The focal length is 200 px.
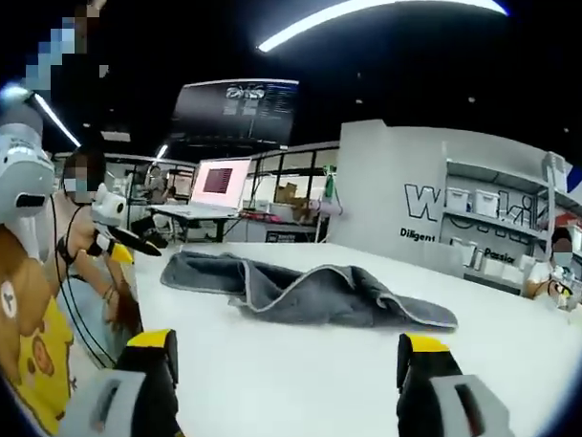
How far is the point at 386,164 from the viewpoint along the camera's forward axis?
8.774 feet

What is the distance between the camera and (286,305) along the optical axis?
0.30 meters

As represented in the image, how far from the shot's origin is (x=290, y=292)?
321 millimetres

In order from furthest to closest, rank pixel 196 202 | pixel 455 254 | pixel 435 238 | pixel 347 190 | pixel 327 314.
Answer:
1. pixel 347 190
2. pixel 435 238
3. pixel 455 254
4. pixel 196 202
5. pixel 327 314

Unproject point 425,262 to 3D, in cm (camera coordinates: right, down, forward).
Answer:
(101.6, 30.3, 124.1)

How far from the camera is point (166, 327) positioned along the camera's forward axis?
207 millimetres

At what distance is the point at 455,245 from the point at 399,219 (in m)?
0.95

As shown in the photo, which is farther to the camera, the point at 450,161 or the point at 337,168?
the point at 337,168

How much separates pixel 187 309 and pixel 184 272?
0.12 m

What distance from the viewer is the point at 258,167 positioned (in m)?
5.56

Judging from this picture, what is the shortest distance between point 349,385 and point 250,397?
4.29 inches

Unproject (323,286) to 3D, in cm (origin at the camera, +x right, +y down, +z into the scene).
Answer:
(5.9, 12.2, 34.5)

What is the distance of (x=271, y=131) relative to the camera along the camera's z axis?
78.7 cm

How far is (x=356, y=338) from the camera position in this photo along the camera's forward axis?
0.26 metres

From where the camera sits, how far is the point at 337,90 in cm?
245.8

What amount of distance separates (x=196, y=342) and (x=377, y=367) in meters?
0.24

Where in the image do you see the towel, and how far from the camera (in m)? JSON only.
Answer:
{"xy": [307, 294], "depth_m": 0.329}

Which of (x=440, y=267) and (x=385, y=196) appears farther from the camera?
(x=385, y=196)
